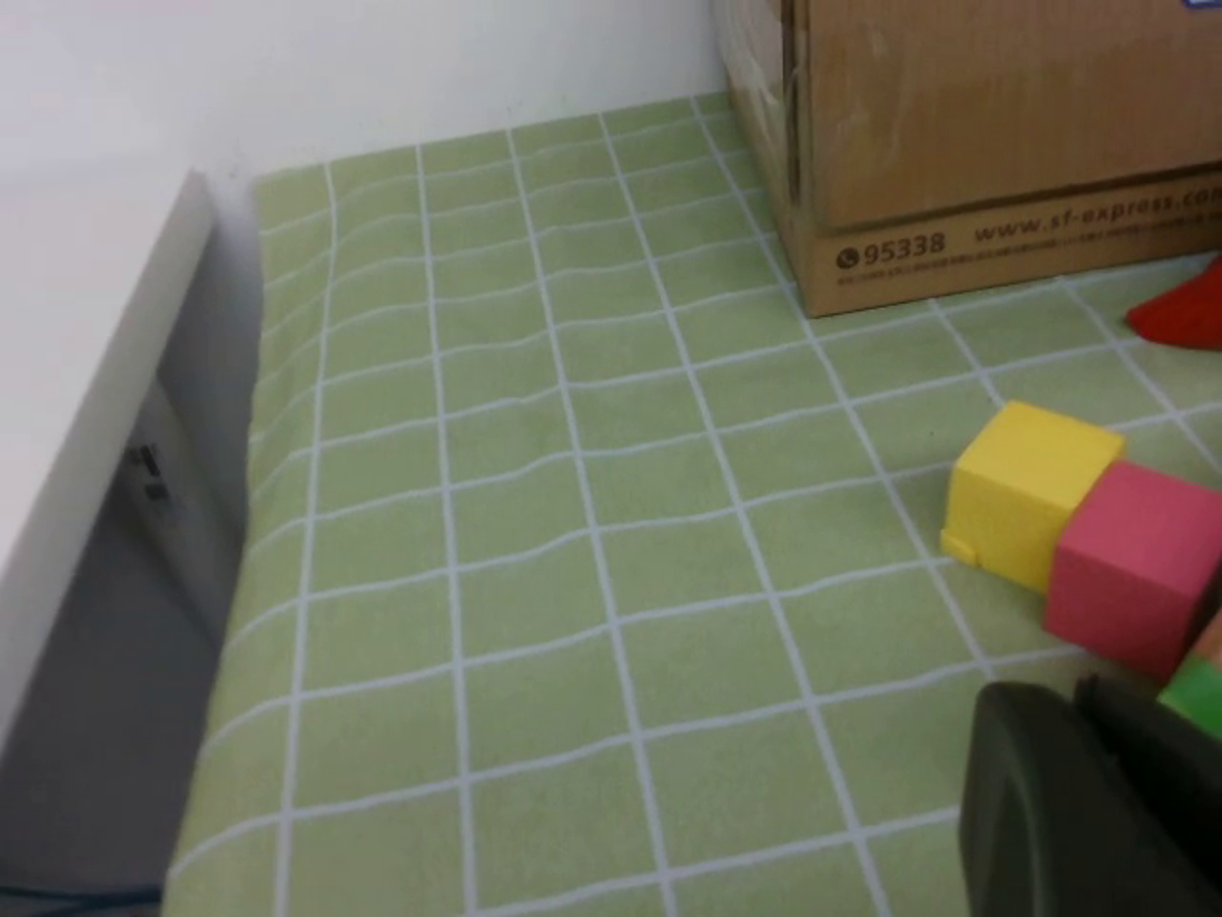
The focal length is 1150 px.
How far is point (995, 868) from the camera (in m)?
0.102
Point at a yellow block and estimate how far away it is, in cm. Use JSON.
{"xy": [1033, 490], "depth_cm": 32.0}
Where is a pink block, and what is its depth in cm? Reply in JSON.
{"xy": [1142, 562], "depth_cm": 29.4}
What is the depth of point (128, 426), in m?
0.505
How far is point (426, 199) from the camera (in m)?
0.583
